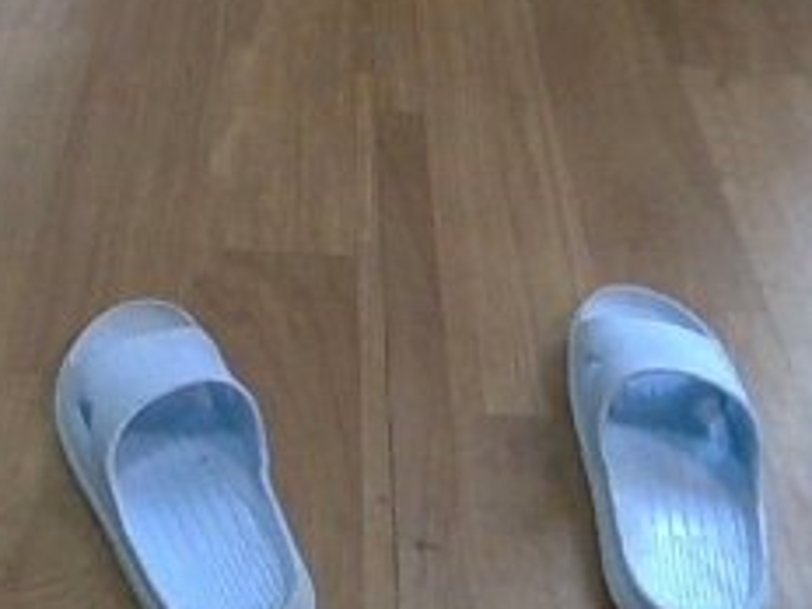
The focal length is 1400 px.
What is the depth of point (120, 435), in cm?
73.3
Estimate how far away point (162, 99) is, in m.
1.059
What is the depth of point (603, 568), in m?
0.706
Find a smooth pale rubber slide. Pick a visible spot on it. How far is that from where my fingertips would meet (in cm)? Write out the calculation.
Where the fingertips would meet: at (324, 402), depth ≈ 10.2 cm
Smooth pale rubber slide: at (659, 400), depth ≈ 76.9 cm
Forward = object depth − fingertip depth = 76.9 − 10.2 = 66.7 cm
Right of the fingertips ≈ 24.4 cm
Down from the fingertips ≈ 14.0 cm
Total distance = √(forward² + right² + down²) = √(66.7² + 24.4² + 14.0²) = 72.4 cm
